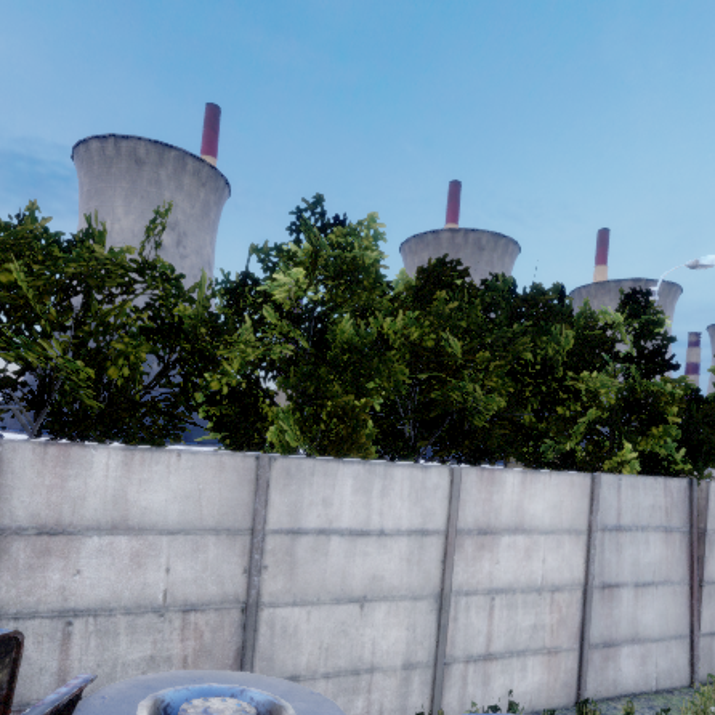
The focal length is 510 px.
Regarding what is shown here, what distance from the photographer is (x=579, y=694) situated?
7.75 meters

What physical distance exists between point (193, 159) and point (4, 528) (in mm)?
85645

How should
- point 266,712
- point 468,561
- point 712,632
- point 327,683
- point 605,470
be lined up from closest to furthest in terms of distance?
point 266,712, point 327,683, point 468,561, point 712,632, point 605,470

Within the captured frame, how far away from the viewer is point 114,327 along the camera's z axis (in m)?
7.57

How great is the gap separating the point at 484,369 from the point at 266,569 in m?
6.97

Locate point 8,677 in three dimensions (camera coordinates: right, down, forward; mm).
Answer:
(-1705, 1564, 2279)

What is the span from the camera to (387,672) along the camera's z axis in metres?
6.50

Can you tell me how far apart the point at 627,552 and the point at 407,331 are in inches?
230

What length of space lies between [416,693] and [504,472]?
3.37 metres

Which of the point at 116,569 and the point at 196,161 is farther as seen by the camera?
the point at 196,161

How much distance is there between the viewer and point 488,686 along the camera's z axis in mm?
7138

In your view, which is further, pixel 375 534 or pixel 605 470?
pixel 605 470

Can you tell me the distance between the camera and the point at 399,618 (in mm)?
6647

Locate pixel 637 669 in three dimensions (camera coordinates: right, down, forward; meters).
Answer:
(4.80, 5.37, 8.40)

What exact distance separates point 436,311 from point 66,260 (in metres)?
7.33

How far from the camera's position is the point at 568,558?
7957 mm

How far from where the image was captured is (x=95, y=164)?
79000 millimetres

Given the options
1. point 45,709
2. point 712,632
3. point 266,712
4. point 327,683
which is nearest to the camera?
point 45,709

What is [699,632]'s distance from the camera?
9038 mm

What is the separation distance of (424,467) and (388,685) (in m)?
2.99

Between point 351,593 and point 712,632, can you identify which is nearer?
point 351,593

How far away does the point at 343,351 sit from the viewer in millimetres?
8517

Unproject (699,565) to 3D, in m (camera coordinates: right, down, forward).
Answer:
(6.29, 3.86, 9.28)
